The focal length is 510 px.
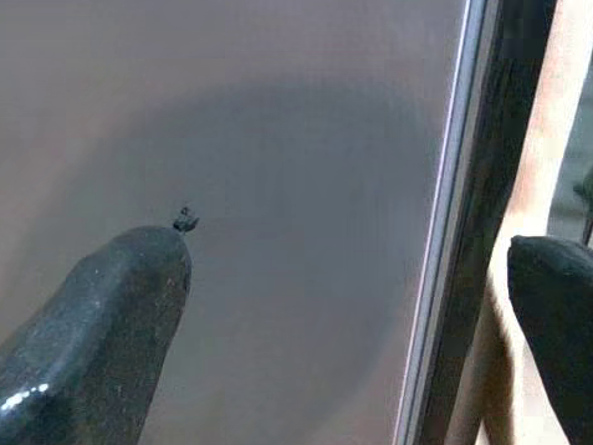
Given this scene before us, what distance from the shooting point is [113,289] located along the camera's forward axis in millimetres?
70

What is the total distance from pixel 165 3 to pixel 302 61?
0.042 m

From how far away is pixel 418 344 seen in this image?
19.4 cm

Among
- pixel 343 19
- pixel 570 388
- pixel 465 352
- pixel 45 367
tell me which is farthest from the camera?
pixel 465 352

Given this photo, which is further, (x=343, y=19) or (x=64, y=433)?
(x=343, y=19)

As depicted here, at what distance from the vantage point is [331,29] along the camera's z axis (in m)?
0.143

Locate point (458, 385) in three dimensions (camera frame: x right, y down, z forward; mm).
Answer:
(64, 65, 200)

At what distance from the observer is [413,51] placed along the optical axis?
0.143 m

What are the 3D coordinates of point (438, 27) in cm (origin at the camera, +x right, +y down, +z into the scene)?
(4.0, -5.5, 13.9)

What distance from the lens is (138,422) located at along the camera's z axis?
0.079 m

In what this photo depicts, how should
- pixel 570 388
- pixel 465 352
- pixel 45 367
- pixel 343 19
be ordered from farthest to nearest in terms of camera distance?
pixel 465 352
pixel 343 19
pixel 570 388
pixel 45 367

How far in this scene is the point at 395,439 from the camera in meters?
0.217

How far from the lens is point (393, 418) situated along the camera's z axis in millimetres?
212

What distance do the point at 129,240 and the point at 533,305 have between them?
72 mm

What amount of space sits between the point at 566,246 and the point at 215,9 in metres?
0.111

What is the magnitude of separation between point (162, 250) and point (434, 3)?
0.337 feet

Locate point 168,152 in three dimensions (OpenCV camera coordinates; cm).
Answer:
(-4.1, -2.2, 16.1)

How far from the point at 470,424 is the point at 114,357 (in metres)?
0.182

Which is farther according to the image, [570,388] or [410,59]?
[410,59]

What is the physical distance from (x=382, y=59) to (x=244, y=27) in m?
0.041

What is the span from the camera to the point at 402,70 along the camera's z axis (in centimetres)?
14.6

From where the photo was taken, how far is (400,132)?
156 millimetres

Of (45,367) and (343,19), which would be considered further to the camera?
(343,19)
